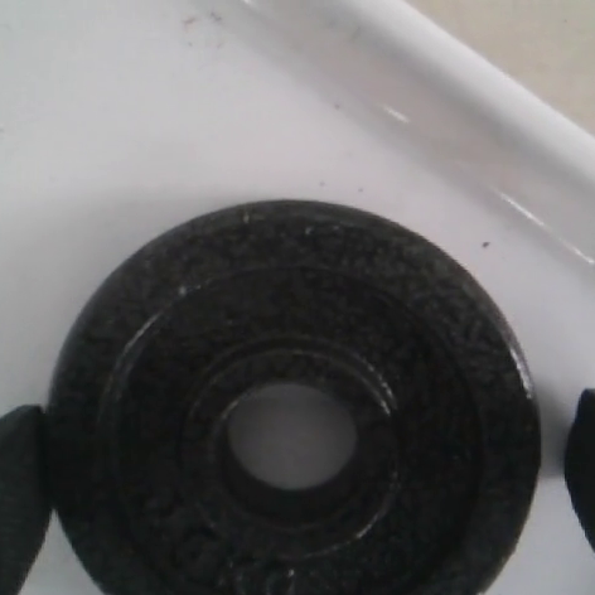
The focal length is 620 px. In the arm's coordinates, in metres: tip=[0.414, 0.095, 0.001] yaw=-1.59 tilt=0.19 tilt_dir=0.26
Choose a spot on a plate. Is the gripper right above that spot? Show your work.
Plate: at (444, 378)
Where the gripper would land: (324, 442)
Error right in the image ≈ 0.023 m
Error up in the image ≈ 0.015 m
Image right, in the arm's axes = (cos(yaw), sin(yaw)) = (cos(-1.59), sin(-1.59)) = (-0.019, -1.000)
Image up, in the arm's axes = (-sin(yaw), cos(yaw)) = (1.000, -0.019)
Move = error right × image right + error up × image up = 0.023 × (-0.019, -1.000) + 0.015 × (1.000, -0.019) = (0.015, -0.023) m
New position = tip + move = (0.414, 0.095) + (0.015, -0.023) = (0.429, 0.072) m
Length of the move = √(0.015² + (-0.023)²) = 0.027 m
Lined up (within 0.02 m)? 0.027 ≥ 0.02, so no
